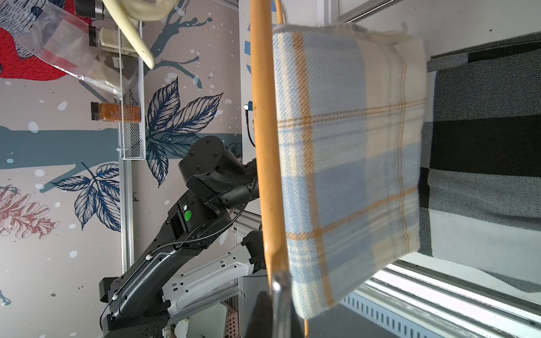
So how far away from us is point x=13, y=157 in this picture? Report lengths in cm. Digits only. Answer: 55
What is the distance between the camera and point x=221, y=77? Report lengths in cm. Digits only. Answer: 87
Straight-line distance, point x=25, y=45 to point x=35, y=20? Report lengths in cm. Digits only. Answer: 11
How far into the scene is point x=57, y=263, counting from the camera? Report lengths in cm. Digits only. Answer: 61
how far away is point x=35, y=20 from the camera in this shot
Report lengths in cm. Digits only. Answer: 56
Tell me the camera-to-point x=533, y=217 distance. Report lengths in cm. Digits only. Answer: 30
